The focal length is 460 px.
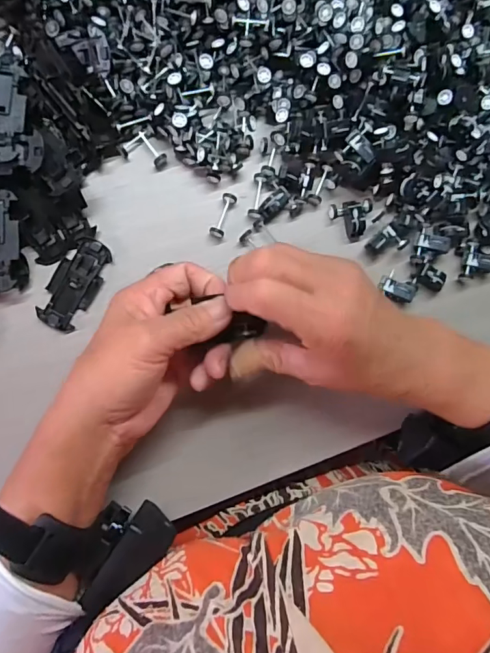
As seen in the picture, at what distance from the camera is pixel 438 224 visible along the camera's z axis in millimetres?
352

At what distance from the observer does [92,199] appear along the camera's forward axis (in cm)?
31.8

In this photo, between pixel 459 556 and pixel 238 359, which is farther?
pixel 238 359

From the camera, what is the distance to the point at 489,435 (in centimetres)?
29.1

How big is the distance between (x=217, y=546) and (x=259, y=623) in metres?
0.06

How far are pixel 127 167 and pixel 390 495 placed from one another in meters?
0.28

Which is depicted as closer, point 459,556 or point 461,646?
point 461,646

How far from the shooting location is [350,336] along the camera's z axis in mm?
241

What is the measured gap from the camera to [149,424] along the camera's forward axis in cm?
27.2

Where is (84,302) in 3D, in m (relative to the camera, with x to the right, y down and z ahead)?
(-0.110, -0.017, 0.313)

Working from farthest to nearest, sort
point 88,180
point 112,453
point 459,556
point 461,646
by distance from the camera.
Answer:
point 88,180, point 112,453, point 459,556, point 461,646

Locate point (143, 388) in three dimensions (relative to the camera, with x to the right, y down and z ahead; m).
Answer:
(-0.056, 0.034, 0.248)

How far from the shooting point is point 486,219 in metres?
0.36

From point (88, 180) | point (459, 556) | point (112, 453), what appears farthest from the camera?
point (88, 180)

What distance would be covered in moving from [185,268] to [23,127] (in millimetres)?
134

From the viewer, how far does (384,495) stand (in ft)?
0.87

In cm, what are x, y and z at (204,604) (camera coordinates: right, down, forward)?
(-2.1, 14.7, 24.0)

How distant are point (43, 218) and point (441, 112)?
0.29m

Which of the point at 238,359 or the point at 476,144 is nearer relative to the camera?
the point at 238,359

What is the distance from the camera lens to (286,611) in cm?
22.2

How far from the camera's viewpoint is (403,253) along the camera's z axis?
1.153 feet

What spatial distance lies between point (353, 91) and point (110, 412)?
276mm

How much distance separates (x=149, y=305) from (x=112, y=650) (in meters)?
0.19
